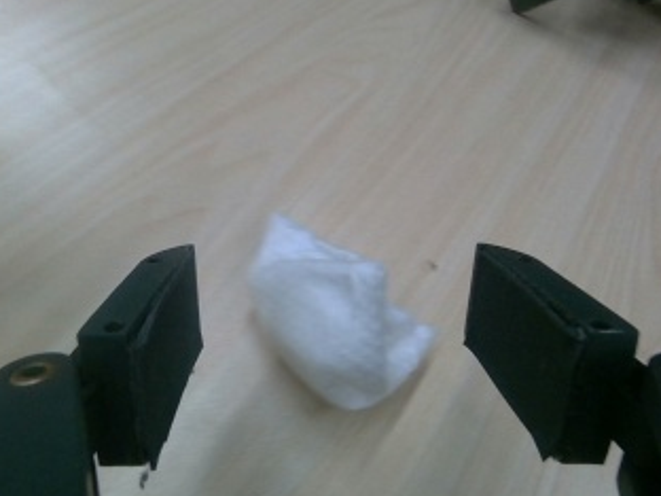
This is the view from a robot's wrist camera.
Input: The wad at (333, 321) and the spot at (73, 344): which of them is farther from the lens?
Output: the spot at (73, 344)
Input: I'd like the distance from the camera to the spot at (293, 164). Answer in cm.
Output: 20.9 cm
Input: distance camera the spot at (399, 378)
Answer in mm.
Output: 149 mm
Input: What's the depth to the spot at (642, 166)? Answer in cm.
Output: 24.2 cm
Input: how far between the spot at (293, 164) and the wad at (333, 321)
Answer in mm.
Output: 100 mm
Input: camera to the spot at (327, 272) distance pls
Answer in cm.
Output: 13.2 cm
